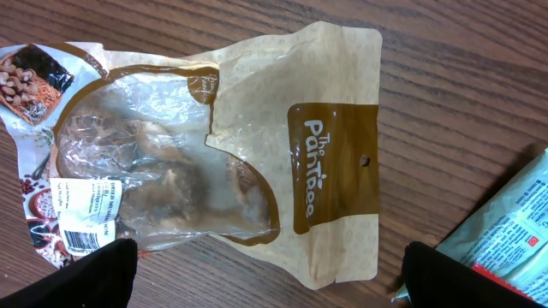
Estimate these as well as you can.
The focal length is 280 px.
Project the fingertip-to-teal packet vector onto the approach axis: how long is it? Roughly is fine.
51 mm.
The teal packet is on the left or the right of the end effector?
Right.
